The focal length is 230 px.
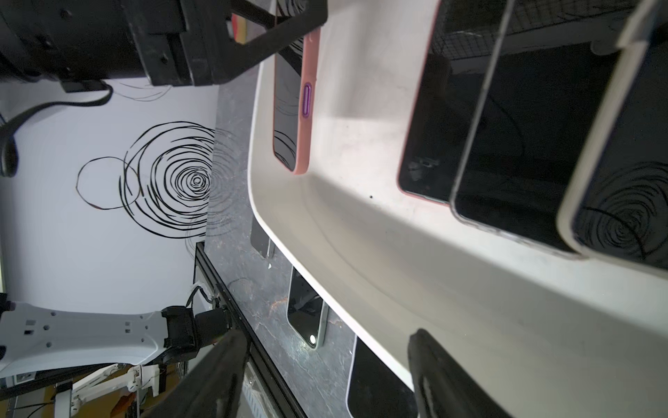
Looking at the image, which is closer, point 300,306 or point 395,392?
point 395,392

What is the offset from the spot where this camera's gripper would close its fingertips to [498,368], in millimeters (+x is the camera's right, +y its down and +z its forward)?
(94, 32, 34)

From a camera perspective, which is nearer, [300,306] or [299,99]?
[299,99]

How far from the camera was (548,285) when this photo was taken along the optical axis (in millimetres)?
140

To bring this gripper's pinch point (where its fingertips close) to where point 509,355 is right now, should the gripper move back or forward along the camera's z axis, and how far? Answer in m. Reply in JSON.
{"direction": "forward", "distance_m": 0.040}

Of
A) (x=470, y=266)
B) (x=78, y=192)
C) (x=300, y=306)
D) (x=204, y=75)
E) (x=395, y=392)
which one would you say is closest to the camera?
(x=204, y=75)

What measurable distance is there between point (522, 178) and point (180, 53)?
191 mm

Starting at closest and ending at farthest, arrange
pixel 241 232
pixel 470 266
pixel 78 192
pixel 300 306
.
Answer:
pixel 470 266 < pixel 300 306 < pixel 241 232 < pixel 78 192

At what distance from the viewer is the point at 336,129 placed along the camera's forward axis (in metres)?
0.275

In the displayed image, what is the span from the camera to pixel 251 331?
44.6 centimetres

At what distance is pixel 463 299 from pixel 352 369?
0.142 meters

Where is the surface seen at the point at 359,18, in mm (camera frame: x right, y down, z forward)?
(34, -189, 251)

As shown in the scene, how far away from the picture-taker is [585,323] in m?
0.129

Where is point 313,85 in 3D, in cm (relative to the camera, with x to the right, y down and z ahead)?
(-0.9, -7.7, 15.8)

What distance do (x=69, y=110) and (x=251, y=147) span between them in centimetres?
53.0

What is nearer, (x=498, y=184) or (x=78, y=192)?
(x=498, y=184)

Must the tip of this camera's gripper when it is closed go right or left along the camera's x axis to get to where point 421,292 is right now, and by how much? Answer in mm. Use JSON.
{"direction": "right", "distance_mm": 72}

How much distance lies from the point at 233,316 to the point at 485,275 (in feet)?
1.560

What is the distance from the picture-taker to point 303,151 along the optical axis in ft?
0.568

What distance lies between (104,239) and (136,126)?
0.278 m

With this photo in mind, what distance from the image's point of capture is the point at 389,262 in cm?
20.7

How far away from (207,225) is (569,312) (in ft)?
2.319

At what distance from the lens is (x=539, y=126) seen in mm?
129

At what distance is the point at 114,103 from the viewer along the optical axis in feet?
1.754

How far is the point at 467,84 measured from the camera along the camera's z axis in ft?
0.531

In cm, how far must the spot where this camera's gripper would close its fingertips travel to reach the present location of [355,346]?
17.0

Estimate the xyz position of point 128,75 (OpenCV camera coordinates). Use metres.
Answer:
(-0.113, -0.070, 0.132)
